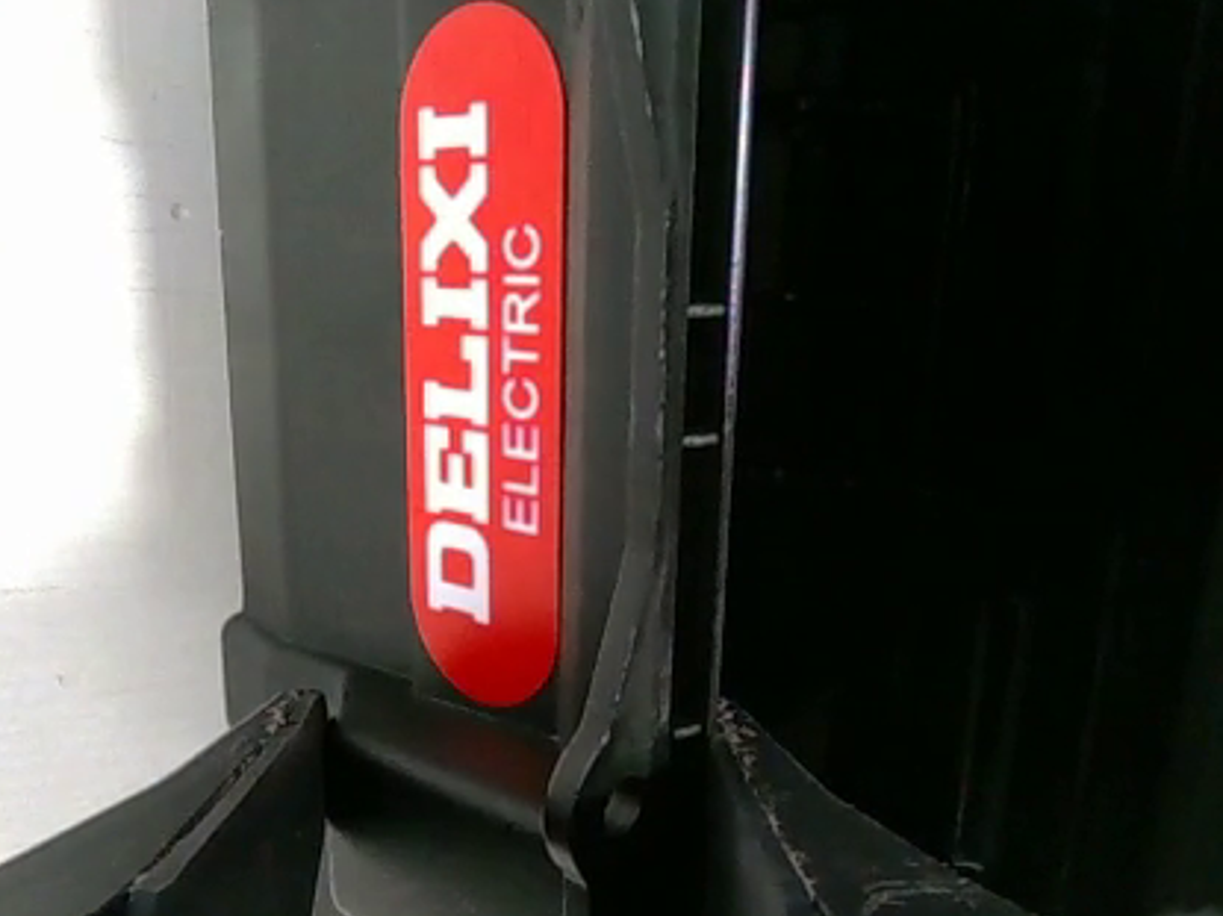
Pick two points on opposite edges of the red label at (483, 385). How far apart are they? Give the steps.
Real size: about 7.7 cm
Opposite edges: (483, 4), (483, 705)
Apparent size = 705 - 4 = 701 px
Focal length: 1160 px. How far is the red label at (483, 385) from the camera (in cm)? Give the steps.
Depth = focal length * real size / apparent size = 1160 * 7.7 / 701 = 12.7 cm
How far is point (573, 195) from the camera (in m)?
0.115
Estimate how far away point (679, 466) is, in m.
0.111
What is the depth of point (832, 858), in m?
0.091
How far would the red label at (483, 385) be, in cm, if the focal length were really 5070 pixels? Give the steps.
Depth = focal length * real size / apparent size = 5070 * 7.7 / 701 = 55.7 cm
